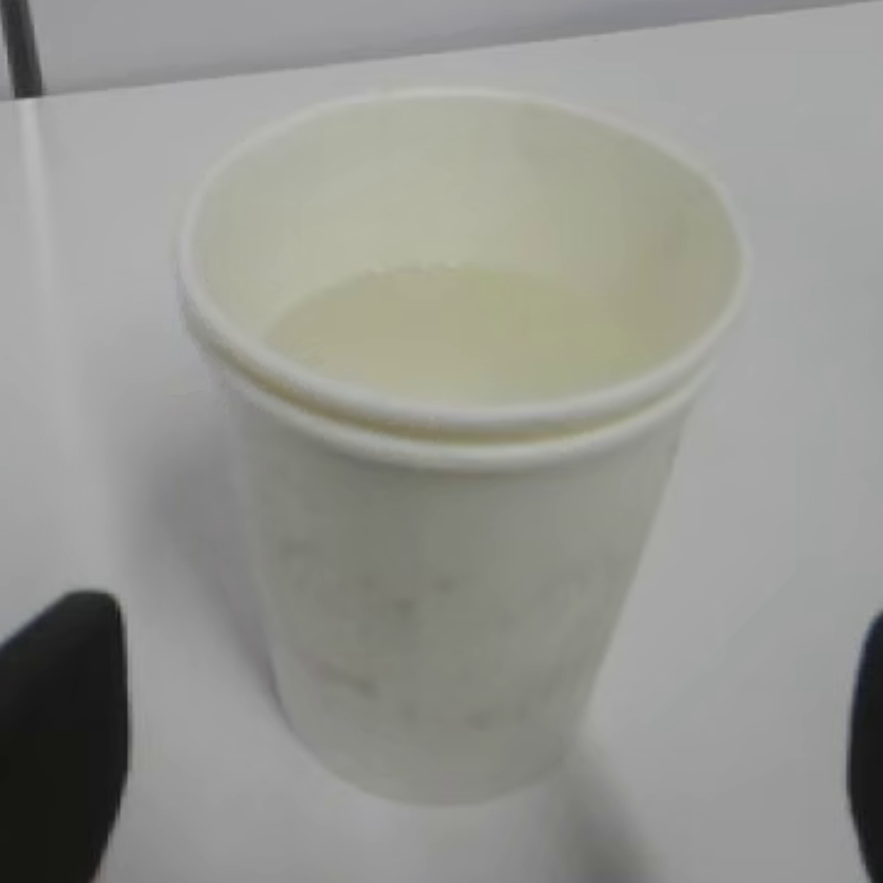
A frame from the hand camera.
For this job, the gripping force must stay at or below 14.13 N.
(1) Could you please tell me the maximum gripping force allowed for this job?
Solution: The maximum gripping force allowed is 14.13 N.
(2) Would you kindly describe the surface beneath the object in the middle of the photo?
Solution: It is a smooth, plain, pale grey or white surface.
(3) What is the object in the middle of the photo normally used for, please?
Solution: Holding drinks
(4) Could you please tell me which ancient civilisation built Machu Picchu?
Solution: The Inca
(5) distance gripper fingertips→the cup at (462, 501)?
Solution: About 16 millimeters
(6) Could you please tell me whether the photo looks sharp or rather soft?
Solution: The photo looks rather soft, with fine details blurred.
